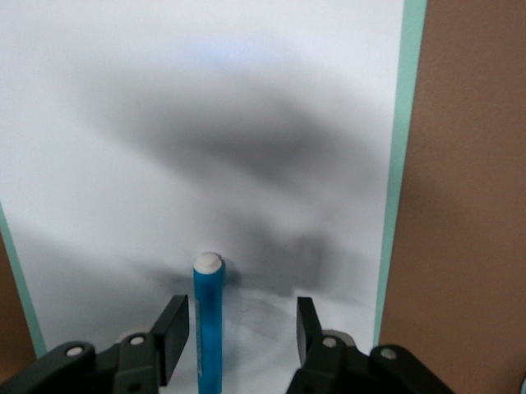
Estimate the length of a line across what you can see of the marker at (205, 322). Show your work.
Real span ≈ 1.5 cm
Edges: (196, 322), (222, 322)
Apparent span = 222 - 196 = 26 px
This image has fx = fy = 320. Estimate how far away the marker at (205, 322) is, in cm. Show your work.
Depth = focal length × real span / apparent span = 320 × 1.5 / 26 = 18.5 cm
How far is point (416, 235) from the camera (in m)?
0.174
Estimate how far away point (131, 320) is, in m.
0.197
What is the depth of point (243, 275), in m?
0.184
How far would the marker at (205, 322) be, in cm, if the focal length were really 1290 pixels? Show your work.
Depth = focal length × real span / apparent span = 1290 × 1.5 / 26 = 74.4 cm
